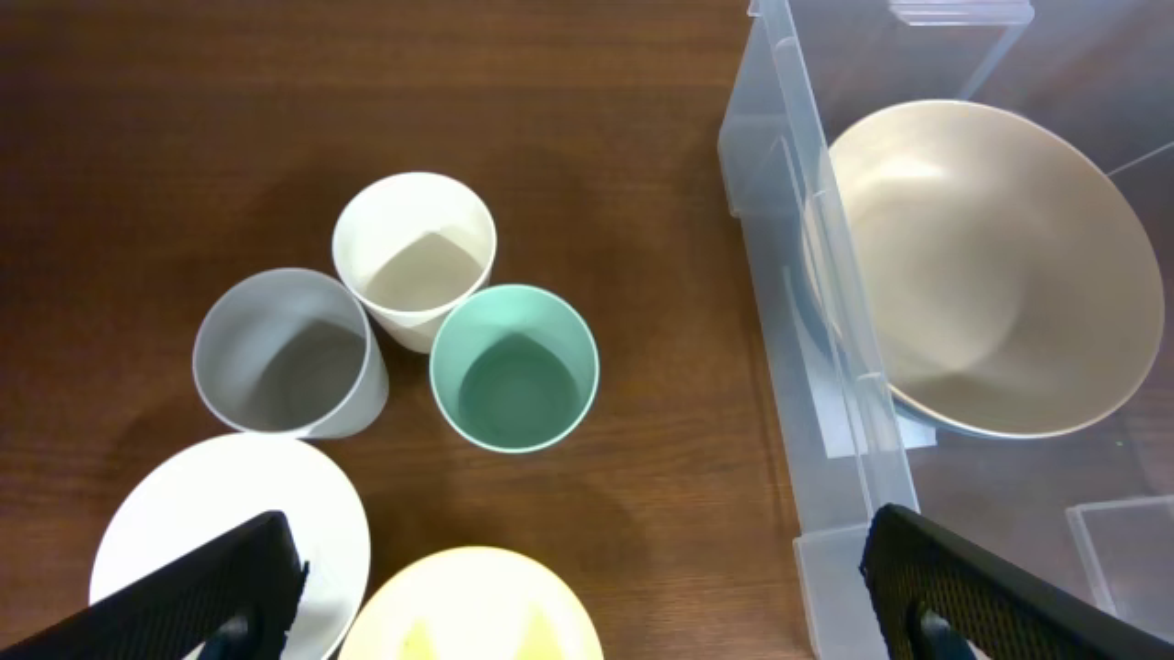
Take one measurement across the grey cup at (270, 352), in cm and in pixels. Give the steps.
True size: about 7.8 cm
Opposite edges: (195, 352), (378, 352)
Apparent size = 378 - 195 = 183 px
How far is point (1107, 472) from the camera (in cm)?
36.4
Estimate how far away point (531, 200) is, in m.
0.39
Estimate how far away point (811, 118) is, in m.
0.26
